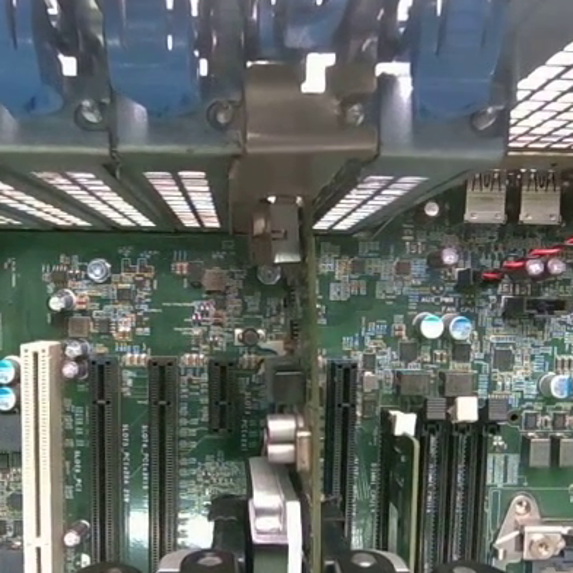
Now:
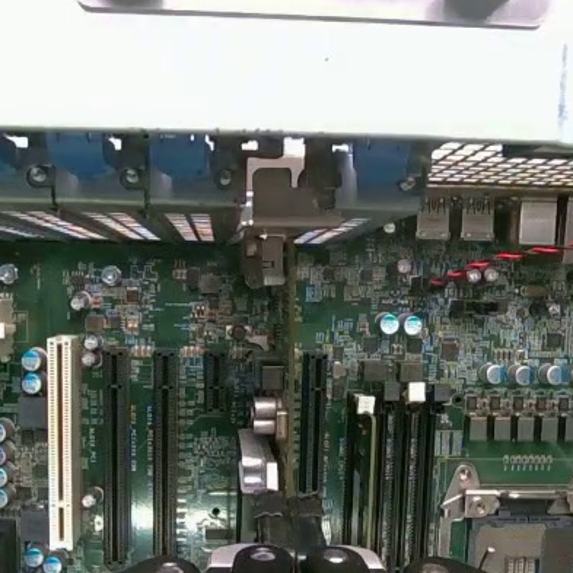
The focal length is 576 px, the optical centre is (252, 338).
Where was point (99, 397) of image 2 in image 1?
[85, 414]
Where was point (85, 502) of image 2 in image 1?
[67, 539]
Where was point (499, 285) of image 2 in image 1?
[563, 279]
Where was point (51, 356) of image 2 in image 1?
[26, 366]
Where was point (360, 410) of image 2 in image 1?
[398, 431]
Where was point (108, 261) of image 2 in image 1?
[95, 253]
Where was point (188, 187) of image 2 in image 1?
[171, 126]
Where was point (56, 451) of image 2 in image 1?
[32, 478]
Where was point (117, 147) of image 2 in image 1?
[69, 72]
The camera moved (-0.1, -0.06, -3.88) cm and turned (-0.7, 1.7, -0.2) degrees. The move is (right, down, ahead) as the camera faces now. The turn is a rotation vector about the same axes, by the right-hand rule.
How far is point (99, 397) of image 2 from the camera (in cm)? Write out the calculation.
Match in image 1: (85, 414)
Lens distortion: small
Without the rotation = (85, 414) rotated by (0.7, -1.7, 0.2) degrees = (66, 407)
Disparity in x = 66 - 99 = -33 px
Pixels from centre = 66 - 252 = -186 px
Depth = (focal length × move right - pixels from centre × move ahead) / disparity = (576 × (-0.1) - (-186) × (-3.88)) / (-33) = (-57.6 - 721.68) / (-33) = -779.28 / (-33) = 23.6 cm
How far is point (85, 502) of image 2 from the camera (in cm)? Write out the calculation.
Match in image 1: (67, 539)
Lens distortion: small
Without the rotation = (67, 539) rotated by (0.7, -1.7, 0.2) degrees = (48, 532)
Disparity in x = 48 - 85 = -37 px
Pixels from centre = 48 - 252 = -204 px
Depth = (focal length × move right - pixels from centre × move ahead) / disparity = (576 × (-0.1) - (-204) × (-3.88)) / (-37) = (-57.6 - 791.52) / (-37) = -849.12 / (-37) = 22.9 cm
